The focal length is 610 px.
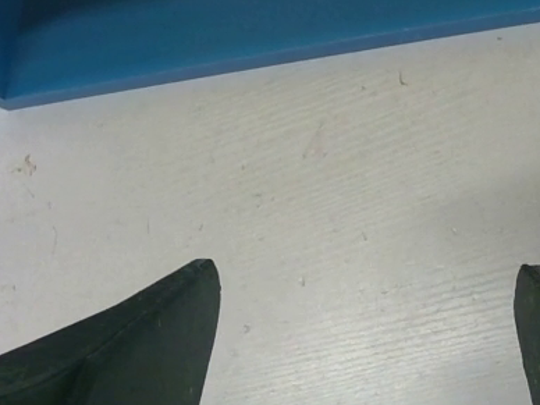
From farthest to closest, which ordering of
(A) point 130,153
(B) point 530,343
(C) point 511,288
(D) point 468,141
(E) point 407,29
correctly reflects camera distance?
(A) point 130,153, (E) point 407,29, (D) point 468,141, (C) point 511,288, (B) point 530,343

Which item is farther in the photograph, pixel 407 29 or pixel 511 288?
pixel 407 29

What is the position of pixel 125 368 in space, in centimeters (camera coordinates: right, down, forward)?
(-2.2, 2.6, 10.0)

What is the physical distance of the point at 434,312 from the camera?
0.27m

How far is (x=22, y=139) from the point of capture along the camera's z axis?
1.434 feet

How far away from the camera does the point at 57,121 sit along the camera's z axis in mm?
426

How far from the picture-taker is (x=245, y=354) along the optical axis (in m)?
0.31

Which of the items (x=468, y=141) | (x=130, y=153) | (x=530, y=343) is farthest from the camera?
(x=130, y=153)

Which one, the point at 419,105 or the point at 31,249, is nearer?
the point at 419,105

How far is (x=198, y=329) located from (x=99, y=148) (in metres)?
0.28

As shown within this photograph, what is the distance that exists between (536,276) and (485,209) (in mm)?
154

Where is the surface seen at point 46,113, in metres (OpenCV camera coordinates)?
(-0.146, -0.060, 0.433)

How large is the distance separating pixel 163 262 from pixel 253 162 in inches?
2.96

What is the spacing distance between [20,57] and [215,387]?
10.67 inches

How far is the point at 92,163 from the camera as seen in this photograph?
400mm

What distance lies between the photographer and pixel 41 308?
0.39m

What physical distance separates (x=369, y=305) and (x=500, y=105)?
117mm

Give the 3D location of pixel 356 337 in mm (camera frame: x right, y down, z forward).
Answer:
(42, 64, 286)

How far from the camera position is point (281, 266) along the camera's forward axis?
1.037 ft

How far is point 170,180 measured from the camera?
14.47 inches

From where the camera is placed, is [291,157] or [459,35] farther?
[291,157]

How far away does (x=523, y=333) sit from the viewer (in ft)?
0.44

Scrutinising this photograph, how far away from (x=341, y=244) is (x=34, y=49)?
268 mm
